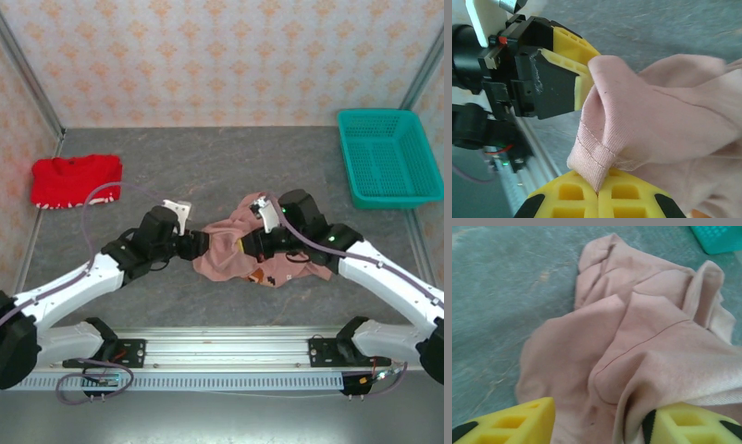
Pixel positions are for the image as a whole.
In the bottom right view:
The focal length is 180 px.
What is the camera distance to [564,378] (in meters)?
0.188

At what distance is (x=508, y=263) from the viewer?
0.234m

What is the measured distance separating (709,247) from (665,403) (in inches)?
19.39

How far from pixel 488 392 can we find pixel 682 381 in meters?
0.186

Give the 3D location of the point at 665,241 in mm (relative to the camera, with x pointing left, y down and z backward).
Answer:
(-156, -208, -391)

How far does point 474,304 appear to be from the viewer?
0.664 ft

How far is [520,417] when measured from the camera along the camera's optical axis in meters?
0.071

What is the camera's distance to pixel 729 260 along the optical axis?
0.480m

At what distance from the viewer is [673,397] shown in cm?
6.9

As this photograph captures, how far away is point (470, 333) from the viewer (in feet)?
0.628

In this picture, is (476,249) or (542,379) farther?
(476,249)

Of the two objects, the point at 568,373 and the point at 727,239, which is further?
the point at 727,239

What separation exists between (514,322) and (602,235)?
0.226 meters

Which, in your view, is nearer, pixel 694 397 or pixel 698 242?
pixel 694 397

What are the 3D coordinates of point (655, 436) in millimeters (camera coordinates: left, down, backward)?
(-23, 38, -68)

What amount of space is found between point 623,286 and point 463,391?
216 mm

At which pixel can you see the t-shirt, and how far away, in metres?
[633, 331], 0.164 metres

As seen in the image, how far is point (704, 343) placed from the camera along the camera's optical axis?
0.127 m
